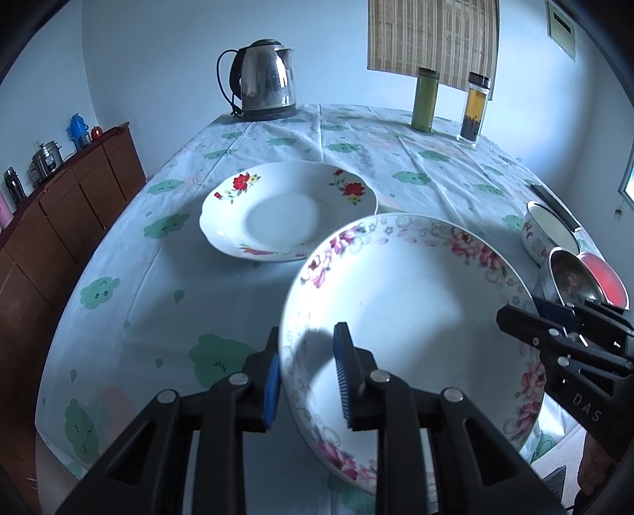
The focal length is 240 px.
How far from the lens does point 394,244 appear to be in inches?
6.28

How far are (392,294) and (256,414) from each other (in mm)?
118

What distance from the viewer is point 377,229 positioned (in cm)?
15.3

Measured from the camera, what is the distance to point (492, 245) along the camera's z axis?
0.23 metres

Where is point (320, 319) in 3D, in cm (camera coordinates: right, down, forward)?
(0.6, 2.6, 13.1)

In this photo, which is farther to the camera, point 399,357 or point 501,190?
point 501,190

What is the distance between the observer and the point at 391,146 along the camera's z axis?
410mm

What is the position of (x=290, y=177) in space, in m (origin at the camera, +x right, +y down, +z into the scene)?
(-0.024, -0.116, 0.285)

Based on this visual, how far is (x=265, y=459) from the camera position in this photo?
0.11 meters

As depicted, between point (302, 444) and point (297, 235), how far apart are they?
0.18 meters

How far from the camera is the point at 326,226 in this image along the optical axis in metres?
0.24

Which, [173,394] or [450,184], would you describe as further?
[450,184]

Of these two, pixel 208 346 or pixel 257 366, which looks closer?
pixel 257 366

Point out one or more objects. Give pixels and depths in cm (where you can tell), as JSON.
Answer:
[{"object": "glass jar", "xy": [474, 107]}, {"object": "green flask", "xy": [426, 99], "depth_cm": 45.5}, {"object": "kettle", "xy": [266, 83], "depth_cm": 49.8}, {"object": "wooden sideboard", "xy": [63, 214]}]

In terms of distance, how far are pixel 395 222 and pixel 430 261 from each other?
40 mm

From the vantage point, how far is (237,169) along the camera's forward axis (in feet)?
1.13

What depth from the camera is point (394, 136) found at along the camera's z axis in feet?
1.49

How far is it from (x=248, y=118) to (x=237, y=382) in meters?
0.69
